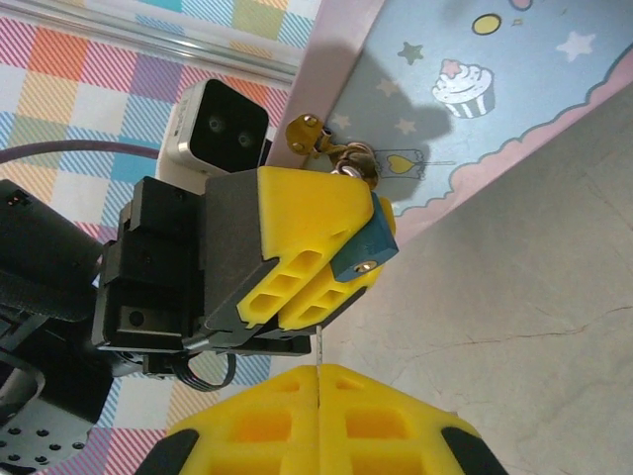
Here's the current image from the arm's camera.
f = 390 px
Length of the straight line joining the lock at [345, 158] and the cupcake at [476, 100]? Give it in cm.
The lock at [345, 158] and the cupcake at [476, 100] sit about 4.9cm from each other.
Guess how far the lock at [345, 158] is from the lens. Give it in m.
Looking through the camera, the lock at [345, 158] is about 0.143m away.
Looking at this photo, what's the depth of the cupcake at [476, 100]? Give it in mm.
The cupcake at [476, 100] lies at roughly 109mm from the camera.
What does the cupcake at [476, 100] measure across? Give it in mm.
The estimated width of the cupcake at [476, 100] is 16mm.
